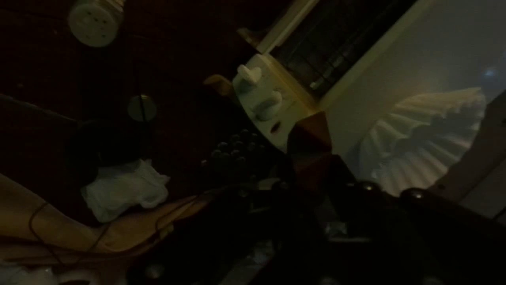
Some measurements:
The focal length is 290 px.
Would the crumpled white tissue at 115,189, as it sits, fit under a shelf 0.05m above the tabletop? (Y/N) Y.
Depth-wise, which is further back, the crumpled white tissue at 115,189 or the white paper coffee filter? crumpled white tissue
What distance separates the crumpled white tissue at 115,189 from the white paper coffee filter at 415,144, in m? 0.465
